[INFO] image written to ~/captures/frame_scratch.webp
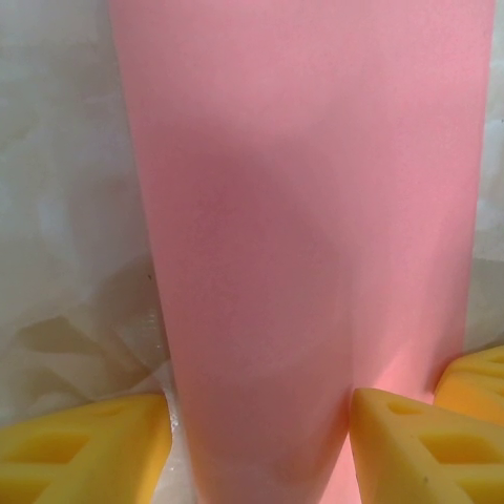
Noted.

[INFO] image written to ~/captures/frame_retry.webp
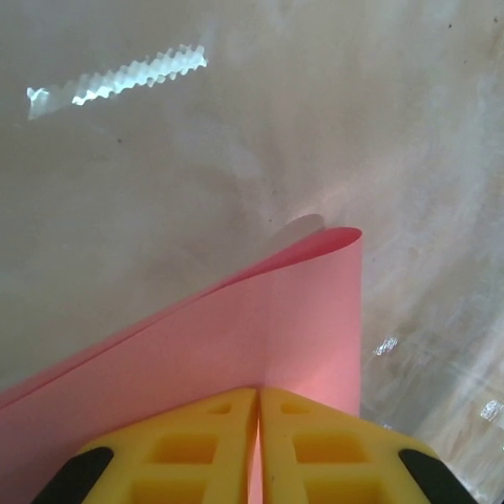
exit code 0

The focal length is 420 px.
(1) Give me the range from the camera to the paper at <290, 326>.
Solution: 9.0 cm.
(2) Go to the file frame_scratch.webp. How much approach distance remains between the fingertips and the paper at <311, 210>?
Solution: 1.0 cm.
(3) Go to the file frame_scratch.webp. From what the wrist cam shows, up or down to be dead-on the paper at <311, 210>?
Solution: Up.
